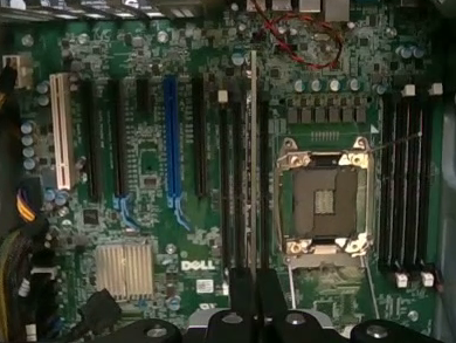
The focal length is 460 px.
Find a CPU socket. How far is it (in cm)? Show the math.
Position in the image: (327, 230)
Edge pixels: (324, 151), (324, 261)
Span in pixels = 261 − 151 = 110 px
Real span ≈ 8.6 cm
Distance = focal length × real span / span in pixels = 460 × 8.6 / 110 = 36.0 cm
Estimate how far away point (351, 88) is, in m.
0.342
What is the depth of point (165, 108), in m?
0.341
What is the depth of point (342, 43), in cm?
34.3
